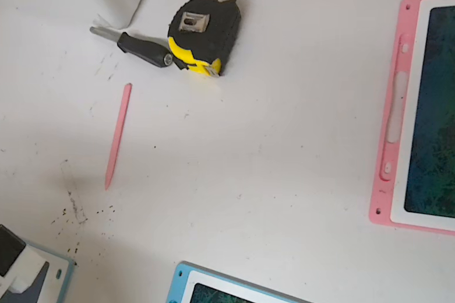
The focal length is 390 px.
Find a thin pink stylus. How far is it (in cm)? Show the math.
Pixel: (125, 101)
Edges: (106, 189), (128, 83)
Apparent size = sqrt((128 - 106)**2 + (189 - 83)**2) = 108 px
Actual size ~ 12.0 cm
Distance = focal length * actual size / apparent size = 390 * 12.0 / 108 = 43.3 cm
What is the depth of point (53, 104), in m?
0.509
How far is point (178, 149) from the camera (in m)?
0.409
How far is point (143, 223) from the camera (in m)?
0.404
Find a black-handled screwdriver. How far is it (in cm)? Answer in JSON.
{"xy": [148, 50], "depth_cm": 43.7}
